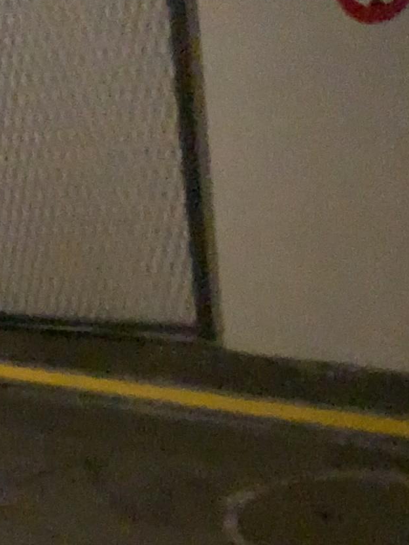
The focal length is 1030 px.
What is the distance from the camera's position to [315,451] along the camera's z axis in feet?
12.8

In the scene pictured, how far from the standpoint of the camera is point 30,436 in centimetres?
428

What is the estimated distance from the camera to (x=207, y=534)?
3.28m

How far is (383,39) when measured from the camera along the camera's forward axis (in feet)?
14.8

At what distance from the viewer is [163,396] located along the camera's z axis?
462 cm

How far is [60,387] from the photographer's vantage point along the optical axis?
4859 mm

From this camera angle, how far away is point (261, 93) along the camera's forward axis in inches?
193
